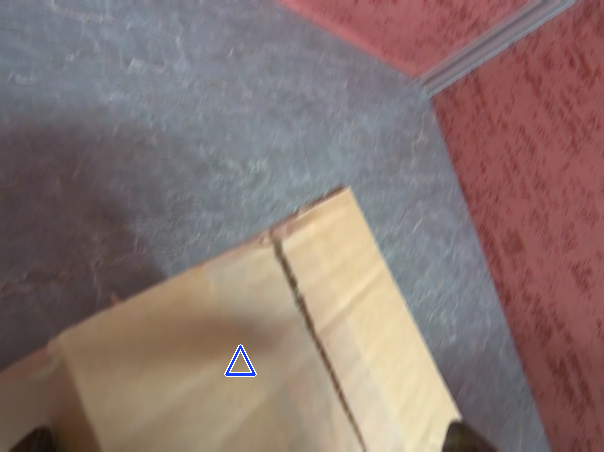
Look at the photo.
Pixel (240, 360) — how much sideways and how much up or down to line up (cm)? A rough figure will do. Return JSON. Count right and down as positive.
{"right_cm": 0, "down_cm": -1}

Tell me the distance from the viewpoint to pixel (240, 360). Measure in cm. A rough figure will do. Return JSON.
{"value_cm": 10}

